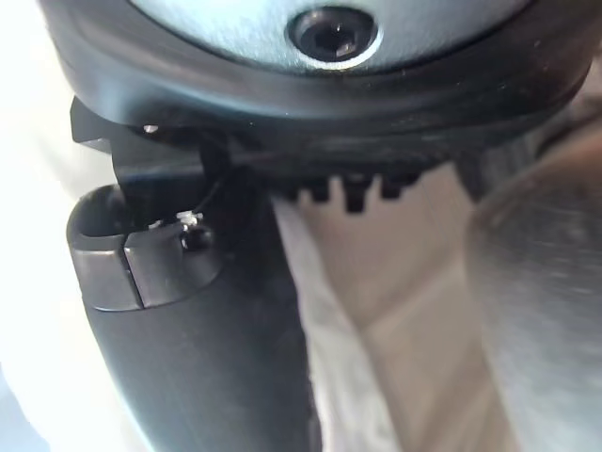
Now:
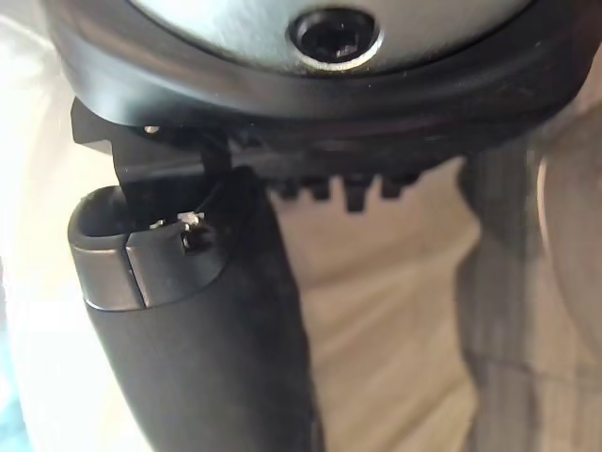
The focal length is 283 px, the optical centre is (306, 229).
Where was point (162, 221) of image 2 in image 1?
on the gripper
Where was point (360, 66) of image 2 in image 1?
moved
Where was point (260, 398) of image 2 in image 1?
moved
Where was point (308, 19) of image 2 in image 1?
moved
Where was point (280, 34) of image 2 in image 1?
moved
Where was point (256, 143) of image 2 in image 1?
on the gripper
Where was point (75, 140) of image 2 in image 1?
on the gripper
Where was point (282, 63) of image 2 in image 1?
moved
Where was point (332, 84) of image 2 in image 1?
moved
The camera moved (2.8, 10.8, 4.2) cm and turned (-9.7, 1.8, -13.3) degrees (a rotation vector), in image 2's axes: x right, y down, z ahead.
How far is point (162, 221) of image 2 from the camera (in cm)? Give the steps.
Same point in image 1: it moves with the camera, so can't triangulate
Depth by eye ≈ 5.8 cm
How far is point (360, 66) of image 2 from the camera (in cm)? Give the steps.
Same point in image 1: it moved, so can't triangulate
Depth by eye ≈ 4.8 cm
